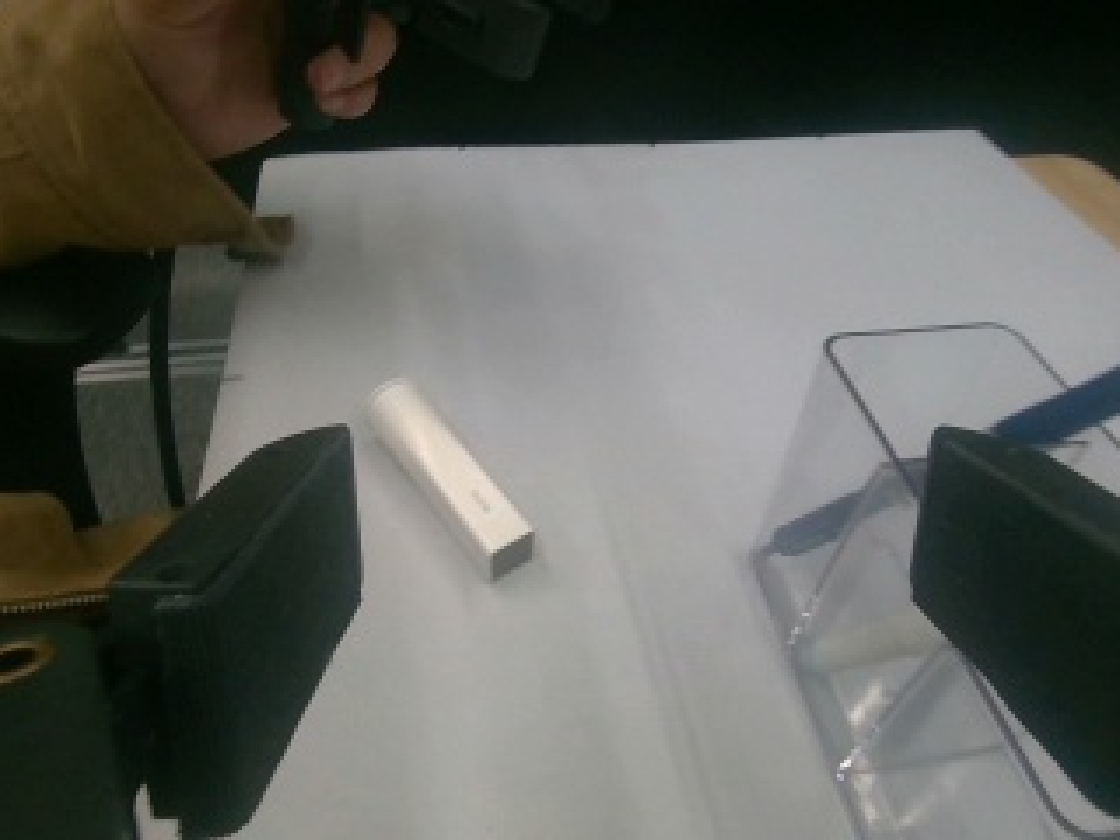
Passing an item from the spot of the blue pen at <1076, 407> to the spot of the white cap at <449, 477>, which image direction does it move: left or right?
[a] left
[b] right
a
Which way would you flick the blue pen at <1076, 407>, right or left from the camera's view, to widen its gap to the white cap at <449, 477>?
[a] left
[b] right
b
